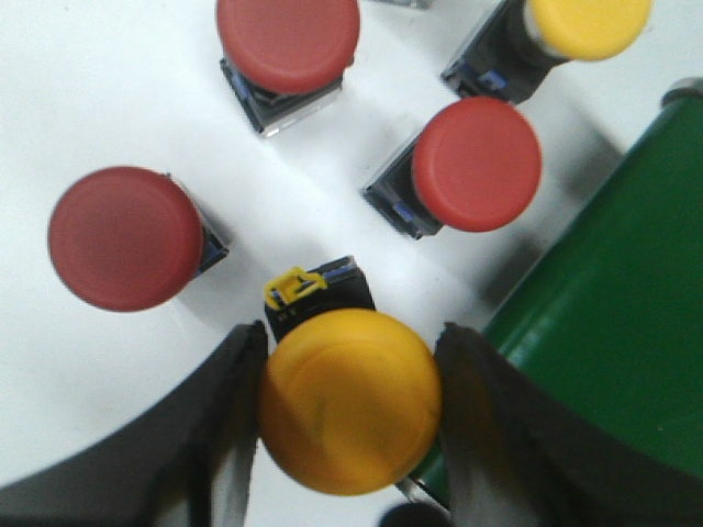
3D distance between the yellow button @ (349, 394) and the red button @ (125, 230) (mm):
73
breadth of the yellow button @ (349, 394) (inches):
1.5
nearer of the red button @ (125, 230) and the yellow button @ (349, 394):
yellow button
